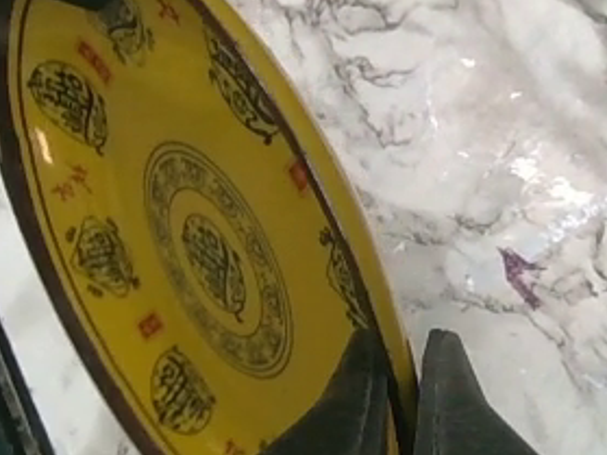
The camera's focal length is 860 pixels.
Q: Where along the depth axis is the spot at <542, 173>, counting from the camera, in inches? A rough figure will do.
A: ~13 in.
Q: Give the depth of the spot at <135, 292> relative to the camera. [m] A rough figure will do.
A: ~0.23 m.
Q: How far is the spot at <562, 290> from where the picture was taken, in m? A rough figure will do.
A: ~0.32 m.
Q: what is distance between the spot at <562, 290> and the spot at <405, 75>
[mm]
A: ~117 mm.
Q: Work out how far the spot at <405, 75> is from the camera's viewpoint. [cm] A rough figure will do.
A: ~37 cm.
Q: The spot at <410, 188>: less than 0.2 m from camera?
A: No.
